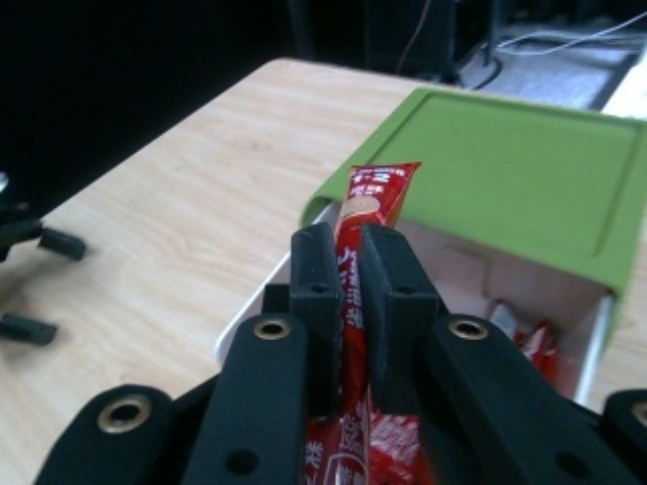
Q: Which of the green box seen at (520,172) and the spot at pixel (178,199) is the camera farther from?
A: spot at pixel (178,199)
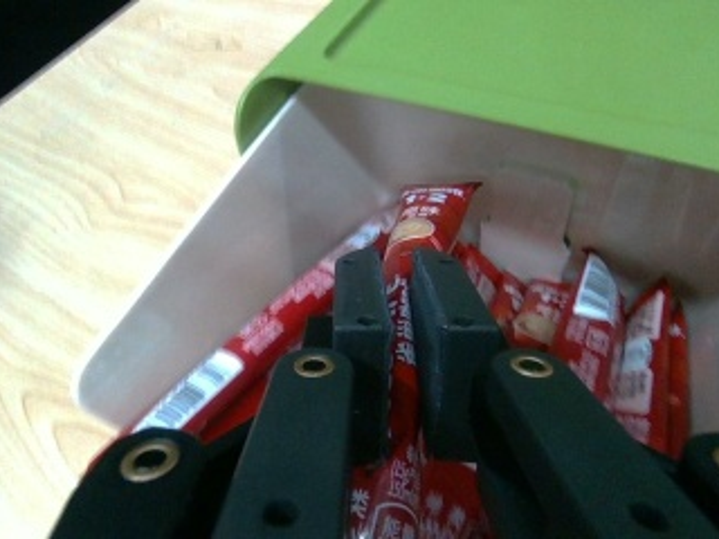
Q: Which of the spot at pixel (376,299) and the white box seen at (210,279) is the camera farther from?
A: white box seen at (210,279)
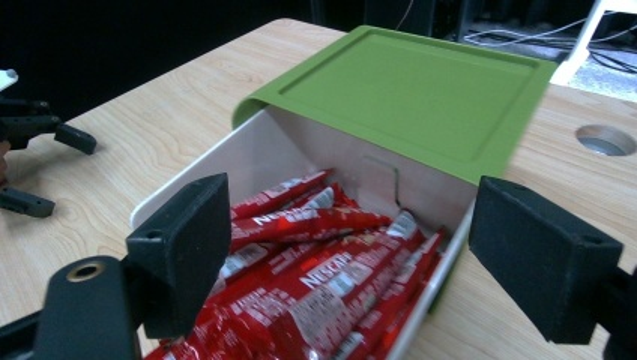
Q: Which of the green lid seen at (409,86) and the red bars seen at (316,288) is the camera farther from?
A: green lid
